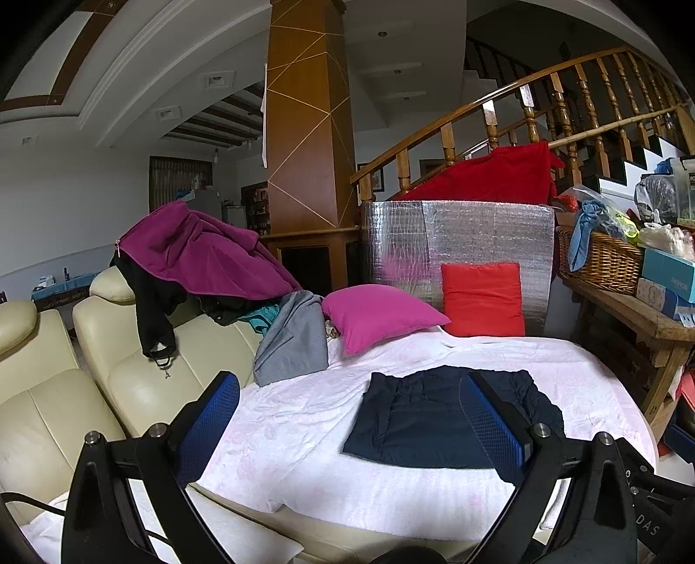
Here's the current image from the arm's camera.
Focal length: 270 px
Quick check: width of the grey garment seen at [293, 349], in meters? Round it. 0.24 m or so.
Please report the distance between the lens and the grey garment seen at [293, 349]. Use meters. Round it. It's about 0.90 m away.
